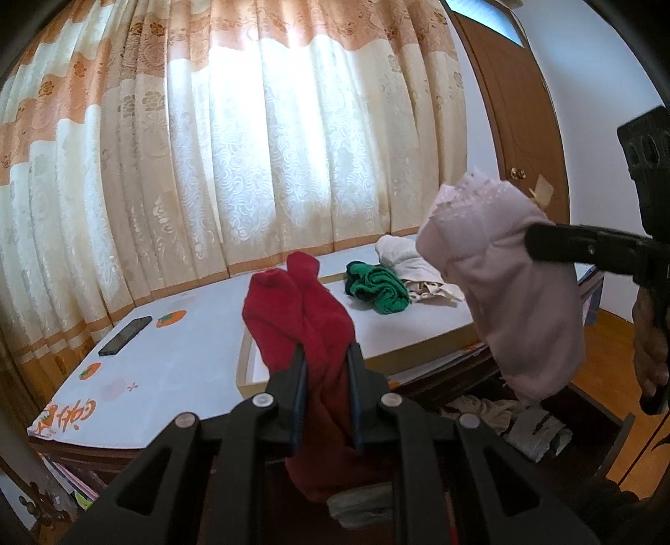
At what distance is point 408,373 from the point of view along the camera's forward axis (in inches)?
8.61

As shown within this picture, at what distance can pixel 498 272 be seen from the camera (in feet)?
0.336

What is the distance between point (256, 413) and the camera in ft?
0.229

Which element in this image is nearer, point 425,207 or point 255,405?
point 255,405

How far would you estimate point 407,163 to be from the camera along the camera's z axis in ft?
2.274

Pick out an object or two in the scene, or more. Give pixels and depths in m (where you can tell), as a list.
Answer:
- black phone (124,329): 0.452 m
- rolled green garment (377,287): 0.331 m
- shallow wooden tray (419,346): 0.219 m
- open drawer (586,424)
- door (515,138): 0.843 m
- white-covered table (168,369): 0.292 m

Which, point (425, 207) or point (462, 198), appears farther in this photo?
point (425, 207)

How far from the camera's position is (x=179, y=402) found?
0.744 feet

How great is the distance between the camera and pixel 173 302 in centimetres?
59.6

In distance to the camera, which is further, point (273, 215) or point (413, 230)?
point (413, 230)

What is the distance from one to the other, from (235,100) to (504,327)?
2.430 feet

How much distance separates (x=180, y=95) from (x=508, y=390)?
995 millimetres

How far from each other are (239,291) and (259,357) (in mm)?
303

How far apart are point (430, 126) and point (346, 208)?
407mm

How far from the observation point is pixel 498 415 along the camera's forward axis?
9.61 inches

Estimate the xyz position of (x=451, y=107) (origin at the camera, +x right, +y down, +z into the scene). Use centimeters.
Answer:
(43.0, -62.2, 65.0)

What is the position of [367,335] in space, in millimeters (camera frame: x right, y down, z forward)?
(47, 58, 302)

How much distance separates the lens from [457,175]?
2.448 ft
